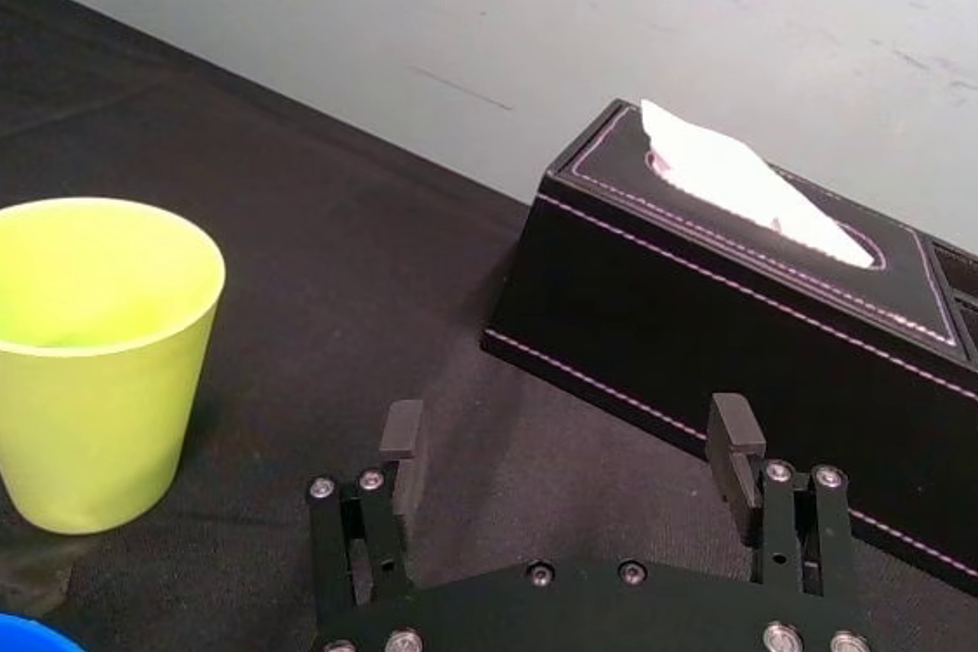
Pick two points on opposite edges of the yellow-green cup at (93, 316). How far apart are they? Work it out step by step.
Physical span ≈ 9.6 cm
Endpoints: (93, 199), (93, 532)
Span in pixels = 532 − 199 = 333 px
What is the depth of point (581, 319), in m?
0.291
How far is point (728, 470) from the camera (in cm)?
16.3
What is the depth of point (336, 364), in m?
0.283
